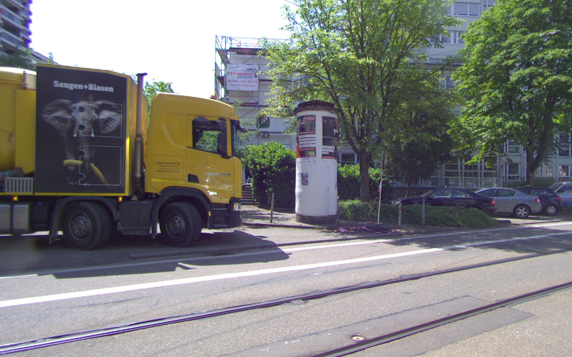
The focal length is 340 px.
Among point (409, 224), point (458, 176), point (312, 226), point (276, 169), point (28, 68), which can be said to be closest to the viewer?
point (28, 68)

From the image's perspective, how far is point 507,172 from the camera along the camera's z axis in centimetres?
3704

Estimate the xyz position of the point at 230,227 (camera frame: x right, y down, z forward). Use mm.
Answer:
(-1735, 1472, 10764)

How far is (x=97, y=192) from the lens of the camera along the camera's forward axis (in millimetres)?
7709

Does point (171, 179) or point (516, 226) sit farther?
point (516, 226)

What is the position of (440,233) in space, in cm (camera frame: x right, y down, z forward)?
(474, 161, 1017)

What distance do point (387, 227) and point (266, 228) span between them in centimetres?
388

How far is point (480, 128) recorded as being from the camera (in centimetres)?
2024

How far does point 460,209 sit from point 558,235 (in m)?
3.66

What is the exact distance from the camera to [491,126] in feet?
59.6

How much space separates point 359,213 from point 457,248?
19.8ft

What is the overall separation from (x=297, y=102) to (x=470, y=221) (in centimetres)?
787

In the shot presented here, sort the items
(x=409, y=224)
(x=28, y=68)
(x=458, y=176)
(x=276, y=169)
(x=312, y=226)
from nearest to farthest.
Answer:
(x=28, y=68) < (x=312, y=226) < (x=409, y=224) < (x=276, y=169) < (x=458, y=176)

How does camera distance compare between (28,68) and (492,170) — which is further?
(492,170)

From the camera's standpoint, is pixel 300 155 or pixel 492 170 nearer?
pixel 300 155

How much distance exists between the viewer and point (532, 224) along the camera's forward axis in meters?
12.5

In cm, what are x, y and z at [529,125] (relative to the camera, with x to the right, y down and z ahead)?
(1516, -320, 2042)

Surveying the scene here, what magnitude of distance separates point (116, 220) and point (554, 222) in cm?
1593

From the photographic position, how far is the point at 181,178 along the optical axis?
809cm

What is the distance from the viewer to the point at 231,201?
27.9 feet

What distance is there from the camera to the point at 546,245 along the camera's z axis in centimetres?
798

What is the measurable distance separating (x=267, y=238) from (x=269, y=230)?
4.66ft

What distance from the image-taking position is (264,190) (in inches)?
728
